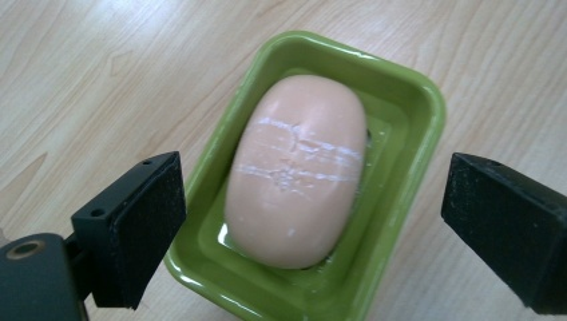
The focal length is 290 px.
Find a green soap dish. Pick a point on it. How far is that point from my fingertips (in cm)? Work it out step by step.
Where the fingertips would meet: pixel (309, 165), depth ~ 11.2 cm
Green soap dish: pixel (324, 292), depth ~ 14.0 cm
Ahead = object depth - fingertip depth = 14.0 - 11.2 = 2.8 cm
Right of the fingertips ~ 1.0 cm
Down from the fingertips ~ 6.2 cm
Straight-line distance = sqrt(ahead**2 + right**2 + down**2) = sqrt(2.8**2 + 1.0**2 + 6.2**2) = 6.9 cm
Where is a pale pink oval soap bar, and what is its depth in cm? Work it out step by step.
Position in the image: (294, 178)
Edge pixels: (269, 263), (323, 77)
Size in pixels = sqrt((323 - 269)**2 + (263 - 77)**2) = 194 px
Real size ~ 8.9 cm
Distance from the camera = focal length * real size / size in pixels = 290 * 8.9 / 194 = 13.3 cm
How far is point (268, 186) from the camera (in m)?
0.123
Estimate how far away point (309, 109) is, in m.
0.129
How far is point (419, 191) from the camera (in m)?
0.154
